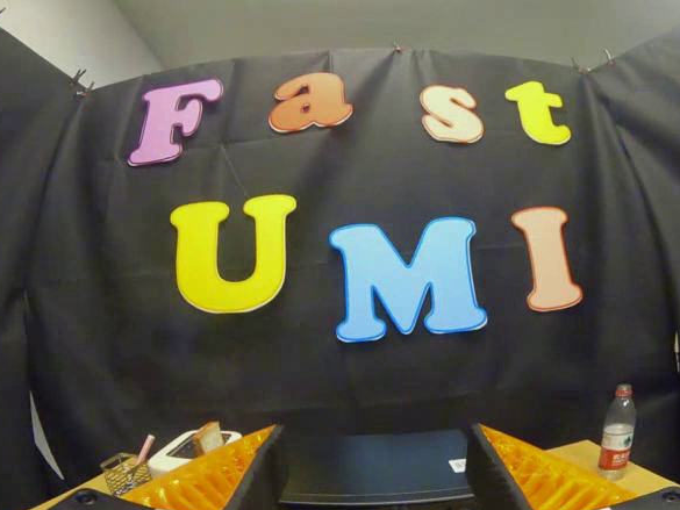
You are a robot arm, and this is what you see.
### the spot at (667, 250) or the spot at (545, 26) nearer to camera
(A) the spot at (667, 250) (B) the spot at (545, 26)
(A)

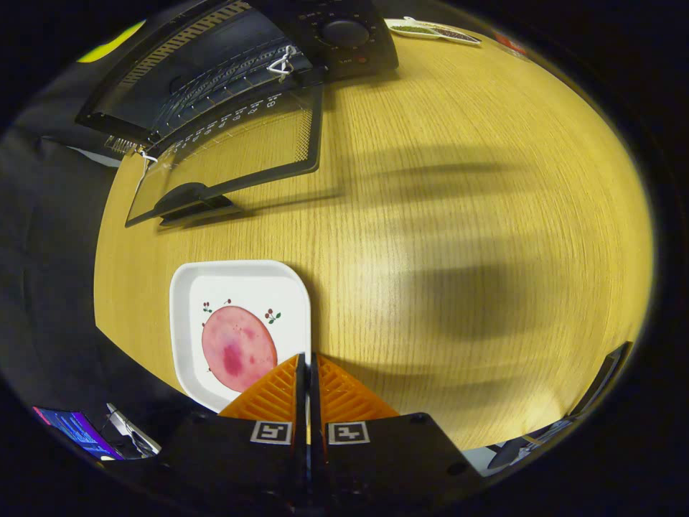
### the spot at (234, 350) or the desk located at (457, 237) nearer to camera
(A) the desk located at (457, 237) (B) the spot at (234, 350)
(A)

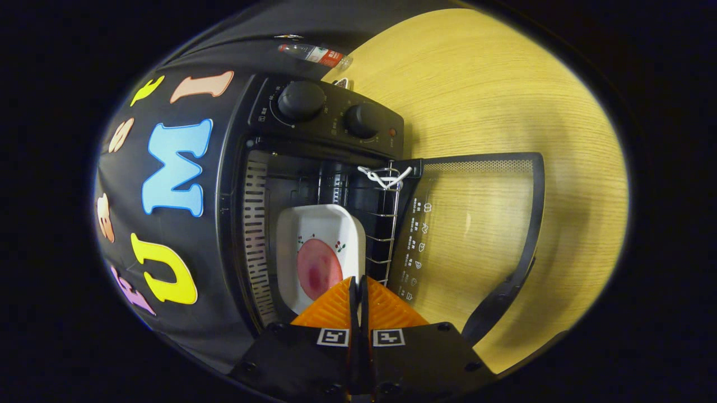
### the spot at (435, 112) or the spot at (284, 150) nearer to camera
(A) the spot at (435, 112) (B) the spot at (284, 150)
(B)

